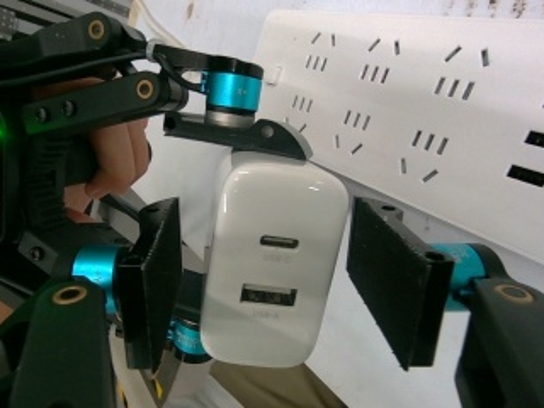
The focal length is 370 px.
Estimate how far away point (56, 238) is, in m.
0.108
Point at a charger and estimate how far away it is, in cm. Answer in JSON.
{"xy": [274, 204], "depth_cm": 6.3}
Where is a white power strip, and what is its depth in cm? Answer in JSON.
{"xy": [420, 128], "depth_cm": 17.4}
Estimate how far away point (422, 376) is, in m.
0.194
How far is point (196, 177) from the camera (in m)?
0.367
